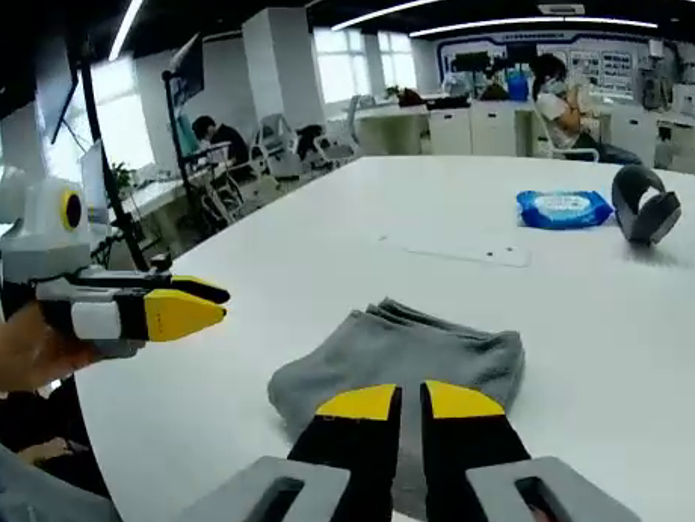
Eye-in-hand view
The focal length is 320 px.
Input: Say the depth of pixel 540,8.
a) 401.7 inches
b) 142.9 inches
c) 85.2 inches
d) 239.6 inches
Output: b) 142.9 inches
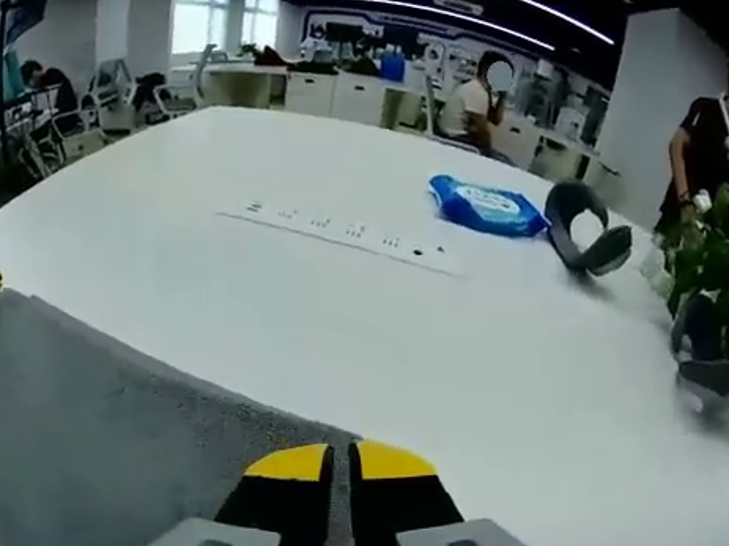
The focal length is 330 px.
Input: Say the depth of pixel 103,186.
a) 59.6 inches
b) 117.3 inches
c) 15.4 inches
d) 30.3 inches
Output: c) 15.4 inches
